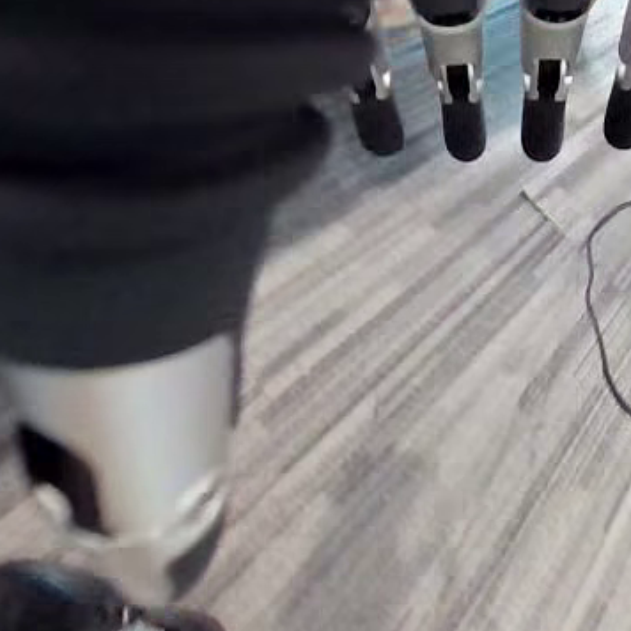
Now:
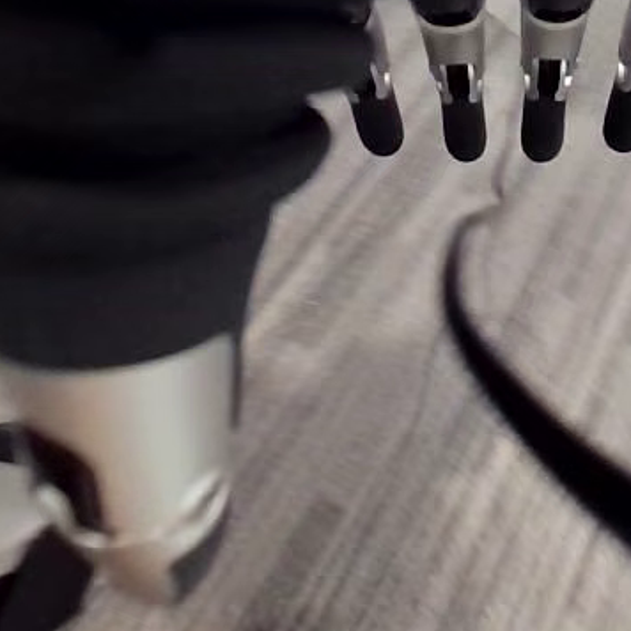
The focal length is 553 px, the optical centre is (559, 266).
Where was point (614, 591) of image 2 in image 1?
out of view
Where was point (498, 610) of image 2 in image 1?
out of view
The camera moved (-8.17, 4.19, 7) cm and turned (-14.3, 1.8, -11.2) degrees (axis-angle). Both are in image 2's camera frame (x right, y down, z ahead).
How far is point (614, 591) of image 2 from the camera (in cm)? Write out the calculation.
Same point in image 1: out of view, so can't triangulate
Depth ≈ 50.3 cm
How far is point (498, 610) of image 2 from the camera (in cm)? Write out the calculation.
Same point in image 1: out of view, so can't triangulate
Depth ≈ 53.0 cm
